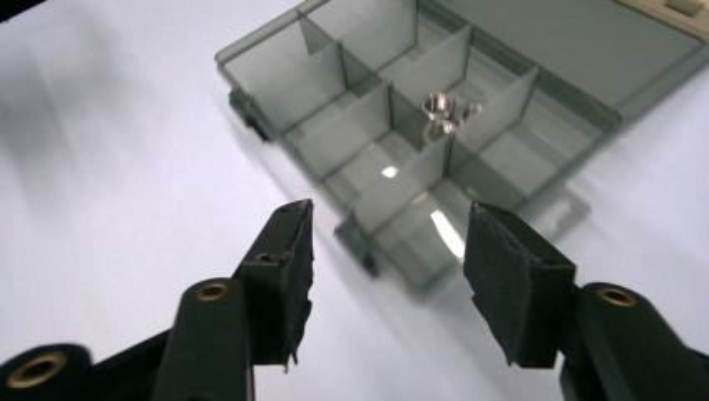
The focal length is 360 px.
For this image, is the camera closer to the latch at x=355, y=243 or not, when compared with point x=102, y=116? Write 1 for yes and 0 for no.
1

